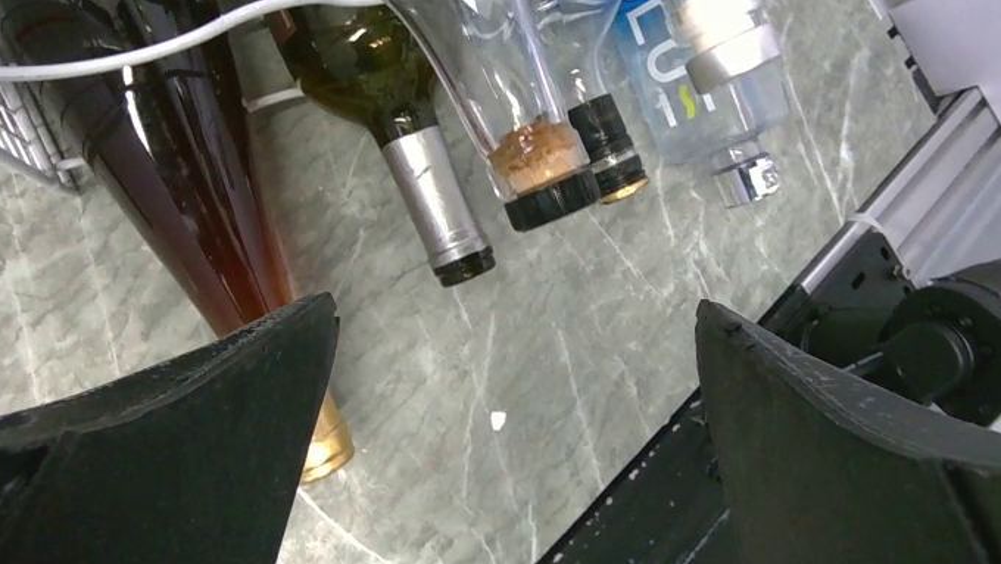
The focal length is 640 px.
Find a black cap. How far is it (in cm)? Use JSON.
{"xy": [566, 196], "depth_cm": 18.2}
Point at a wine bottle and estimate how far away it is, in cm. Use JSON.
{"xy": [352, 56], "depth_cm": 26.4}
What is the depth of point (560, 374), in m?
0.351
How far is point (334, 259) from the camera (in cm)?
31.0
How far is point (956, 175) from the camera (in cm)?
50.9
